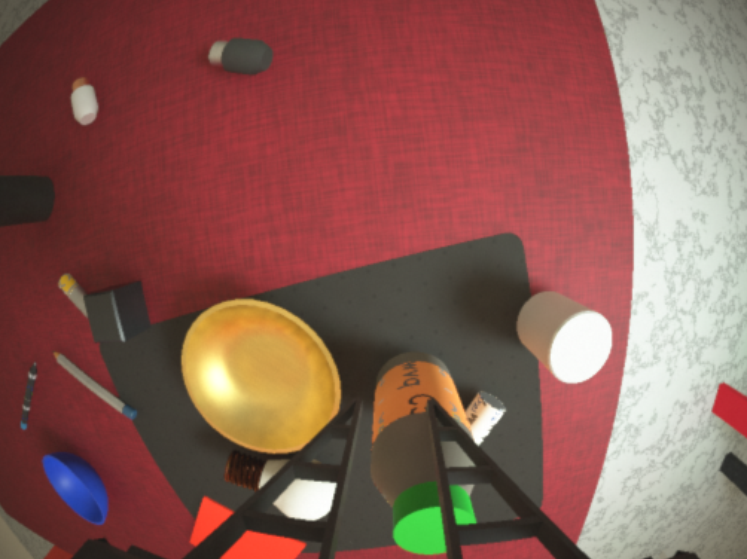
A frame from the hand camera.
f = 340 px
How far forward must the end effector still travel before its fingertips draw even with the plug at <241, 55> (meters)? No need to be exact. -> 0.04 m
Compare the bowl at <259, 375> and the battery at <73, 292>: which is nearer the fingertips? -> the bowl
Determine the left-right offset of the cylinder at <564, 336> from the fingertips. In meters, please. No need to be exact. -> 0.09 m right
